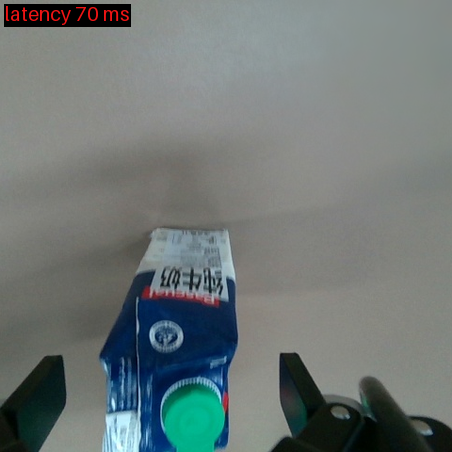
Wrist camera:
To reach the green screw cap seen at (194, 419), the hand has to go right.
